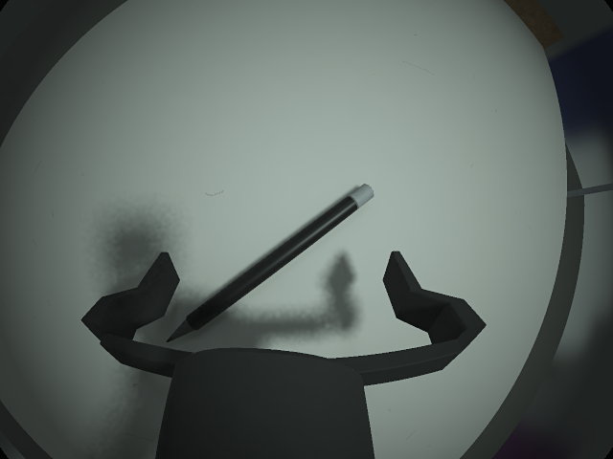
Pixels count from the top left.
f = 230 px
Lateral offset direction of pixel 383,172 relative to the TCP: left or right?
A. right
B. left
A.

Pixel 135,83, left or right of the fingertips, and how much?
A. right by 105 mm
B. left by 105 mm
B.

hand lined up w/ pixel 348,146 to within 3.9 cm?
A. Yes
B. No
B.

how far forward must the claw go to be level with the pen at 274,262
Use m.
0.009 m

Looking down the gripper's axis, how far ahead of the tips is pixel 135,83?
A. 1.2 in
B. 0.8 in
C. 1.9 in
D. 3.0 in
D.

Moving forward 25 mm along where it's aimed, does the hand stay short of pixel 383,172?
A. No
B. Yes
B.

